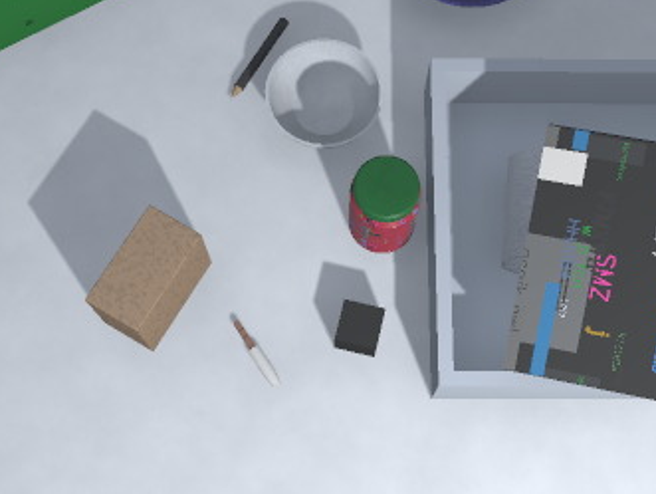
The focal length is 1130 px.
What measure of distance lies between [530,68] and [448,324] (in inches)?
9.91

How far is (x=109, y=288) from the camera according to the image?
0.954m

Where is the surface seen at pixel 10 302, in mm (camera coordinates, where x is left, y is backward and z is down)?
(290, -1043, 51)

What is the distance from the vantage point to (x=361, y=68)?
1.081 m

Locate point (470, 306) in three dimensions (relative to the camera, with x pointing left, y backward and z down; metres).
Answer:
(-0.131, -1.038, 0.055)

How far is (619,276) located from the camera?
908 millimetres

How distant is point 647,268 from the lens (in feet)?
2.961

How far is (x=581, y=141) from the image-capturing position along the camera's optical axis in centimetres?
90.2

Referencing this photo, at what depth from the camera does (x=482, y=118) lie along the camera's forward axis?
3.577 feet

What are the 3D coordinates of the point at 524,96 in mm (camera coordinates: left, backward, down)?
(-188, -1078, -144)

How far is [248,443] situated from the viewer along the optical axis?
1.007m

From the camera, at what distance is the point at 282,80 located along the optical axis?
1082mm

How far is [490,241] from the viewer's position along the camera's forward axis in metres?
1.056
